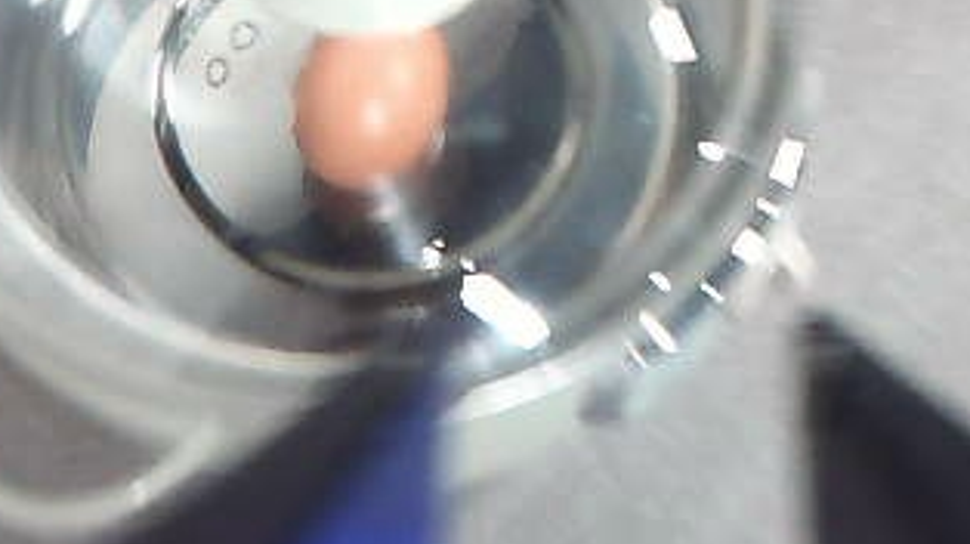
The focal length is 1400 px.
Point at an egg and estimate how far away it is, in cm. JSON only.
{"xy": [372, 91], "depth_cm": 37.3}
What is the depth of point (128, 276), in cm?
44.3
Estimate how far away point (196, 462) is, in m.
0.332
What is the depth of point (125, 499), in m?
0.323
